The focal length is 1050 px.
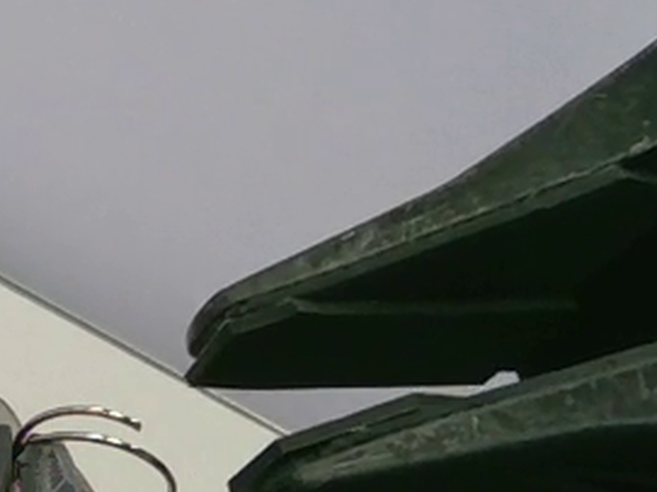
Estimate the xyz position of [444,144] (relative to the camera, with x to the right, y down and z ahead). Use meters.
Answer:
(0.073, -0.067, 0.758)

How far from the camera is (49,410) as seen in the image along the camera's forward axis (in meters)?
0.672

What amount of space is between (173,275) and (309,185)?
0.443 ft

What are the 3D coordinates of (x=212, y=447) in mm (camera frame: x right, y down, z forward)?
(-79, 136, 710)

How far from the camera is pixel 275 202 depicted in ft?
2.635

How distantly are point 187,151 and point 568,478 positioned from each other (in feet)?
2.267

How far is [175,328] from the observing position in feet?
2.786

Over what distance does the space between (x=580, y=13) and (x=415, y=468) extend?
62.2cm

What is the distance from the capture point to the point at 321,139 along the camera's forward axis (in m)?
0.782

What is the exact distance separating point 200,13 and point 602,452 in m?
0.691

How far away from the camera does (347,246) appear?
0.156 metres

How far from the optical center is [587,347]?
7.54 inches

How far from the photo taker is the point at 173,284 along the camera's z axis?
2.765 ft

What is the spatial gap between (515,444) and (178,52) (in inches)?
27.58

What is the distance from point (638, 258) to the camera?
17.8cm

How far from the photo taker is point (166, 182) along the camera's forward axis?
0.826 meters

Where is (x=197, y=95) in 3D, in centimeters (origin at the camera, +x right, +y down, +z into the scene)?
(-10.0, -11.3, 80.4)

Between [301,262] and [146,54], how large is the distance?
2.245 ft
